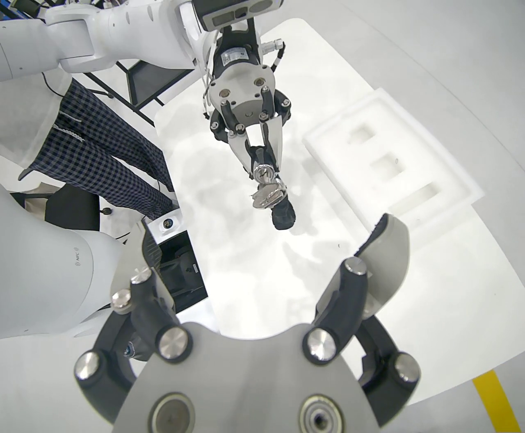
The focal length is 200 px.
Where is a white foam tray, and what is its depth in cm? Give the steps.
Pixel: (376, 153)
Edges: (347, 108), (436, 225)
Span in the image = √((436 - 347)² + (225 - 108)²) = 147 px
Physical span ≈ 30.6 cm
Depth = focal length · physical span / span in the image = 200 · 30.6 / 147 = 41.6 cm
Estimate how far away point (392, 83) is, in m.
1.043
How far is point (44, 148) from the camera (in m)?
0.580
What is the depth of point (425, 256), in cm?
36.7
